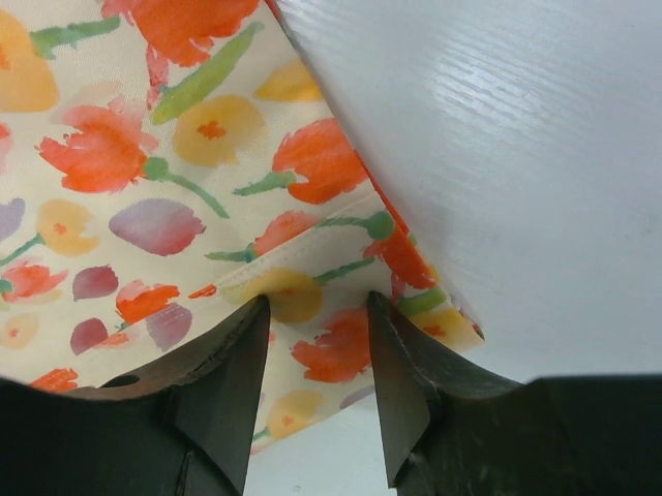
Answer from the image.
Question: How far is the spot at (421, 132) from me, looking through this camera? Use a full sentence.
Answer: Relative to the camera, the spot at (421, 132) sits at a depth of 11.9 cm.

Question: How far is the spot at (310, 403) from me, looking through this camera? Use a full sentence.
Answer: Relative to the camera, the spot at (310, 403) sits at a depth of 16.9 cm.

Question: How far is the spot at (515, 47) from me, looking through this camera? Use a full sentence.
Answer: Relative to the camera, the spot at (515, 47) sits at a depth of 10.7 cm.

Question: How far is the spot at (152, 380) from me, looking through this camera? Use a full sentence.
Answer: Relative to the camera, the spot at (152, 380) sits at a depth of 7.4 cm.

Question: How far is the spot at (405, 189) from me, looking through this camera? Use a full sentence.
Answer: Relative to the camera, the spot at (405, 189) sits at a depth of 12.7 cm.

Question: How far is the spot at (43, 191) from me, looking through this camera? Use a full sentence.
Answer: Relative to the camera, the spot at (43, 191) sits at a depth of 13.2 cm.

